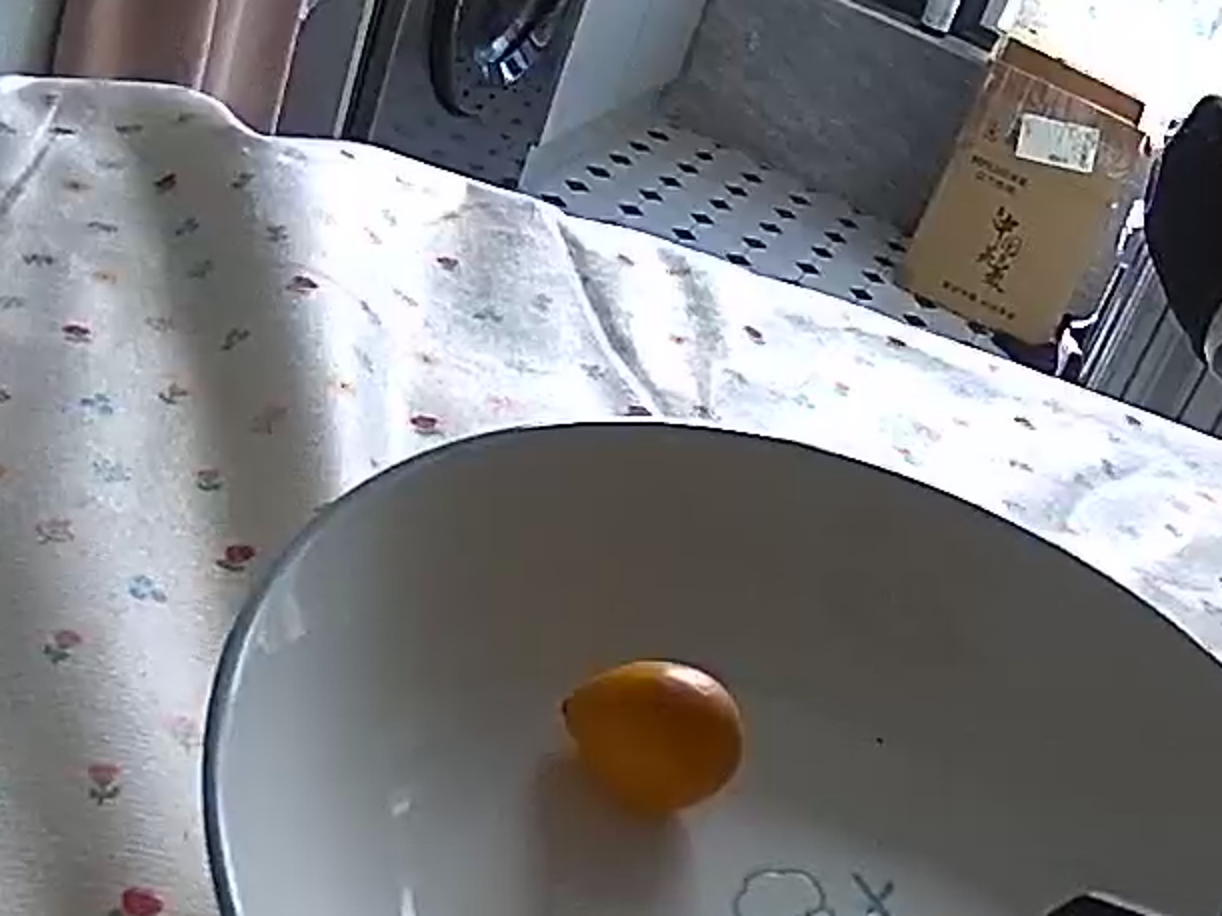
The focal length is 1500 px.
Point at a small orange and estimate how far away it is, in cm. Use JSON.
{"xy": [659, 729], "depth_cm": 23.7}
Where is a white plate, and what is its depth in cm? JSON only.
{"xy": [981, 729], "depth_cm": 27.9}
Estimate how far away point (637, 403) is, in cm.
35.7
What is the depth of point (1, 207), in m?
0.339
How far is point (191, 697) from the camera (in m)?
0.234
